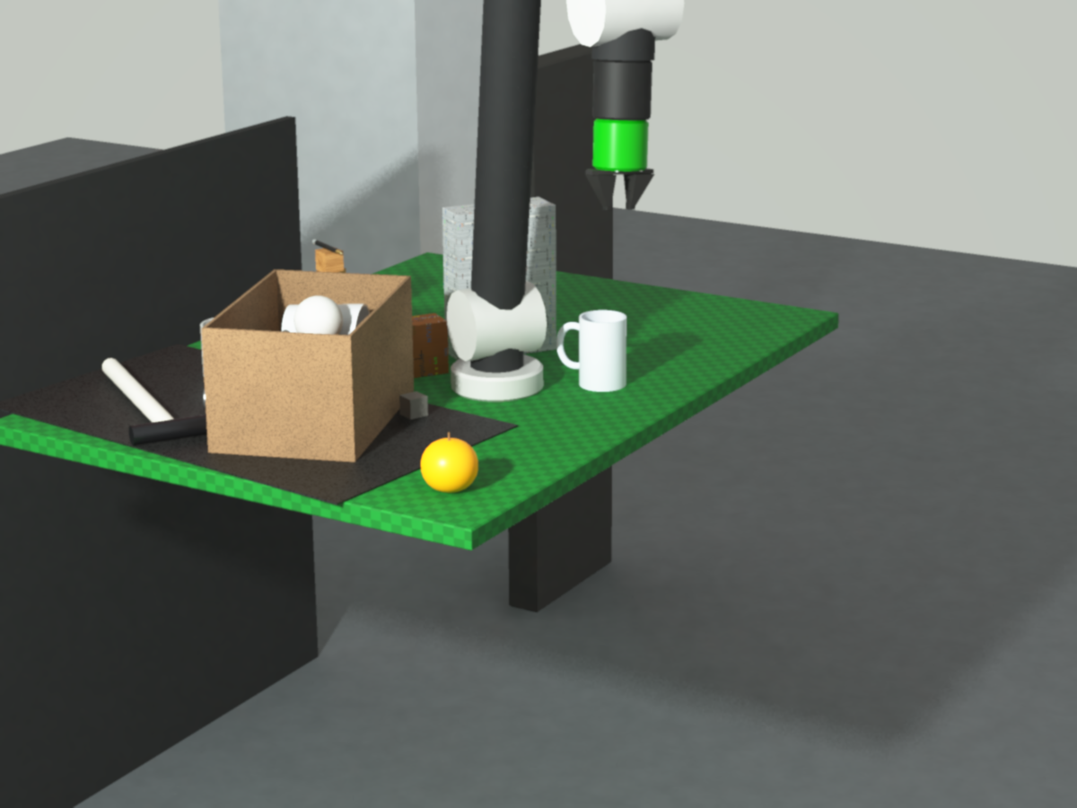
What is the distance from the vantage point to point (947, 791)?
3776 millimetres

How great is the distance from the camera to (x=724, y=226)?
765.0 centimetres

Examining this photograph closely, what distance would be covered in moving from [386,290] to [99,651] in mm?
1027

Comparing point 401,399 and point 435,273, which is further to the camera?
point 435,273

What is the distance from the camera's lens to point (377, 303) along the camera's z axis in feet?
10.132

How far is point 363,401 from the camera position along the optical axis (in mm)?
2870

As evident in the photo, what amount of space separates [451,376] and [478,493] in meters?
0.414

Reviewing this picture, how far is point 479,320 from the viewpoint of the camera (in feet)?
9.998

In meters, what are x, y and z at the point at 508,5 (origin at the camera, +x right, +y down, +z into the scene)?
(-0.039, -0.523, 2.881)

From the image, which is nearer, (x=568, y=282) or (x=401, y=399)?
(x=401, y=399)

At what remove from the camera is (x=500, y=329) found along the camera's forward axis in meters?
3.062

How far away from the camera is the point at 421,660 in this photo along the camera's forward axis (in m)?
4.293

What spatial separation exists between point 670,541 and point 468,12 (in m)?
1.394

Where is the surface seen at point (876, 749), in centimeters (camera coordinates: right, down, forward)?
(60.5, 61.8, 392.6)

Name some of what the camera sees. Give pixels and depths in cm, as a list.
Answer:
- block [328, 260]: 326.8 cm
- ball [318, 316]: 294.5 cm

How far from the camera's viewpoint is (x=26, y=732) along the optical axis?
361.0 centimetres

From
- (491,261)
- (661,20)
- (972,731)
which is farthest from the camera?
(972,731)

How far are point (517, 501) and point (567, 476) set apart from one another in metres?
0.118
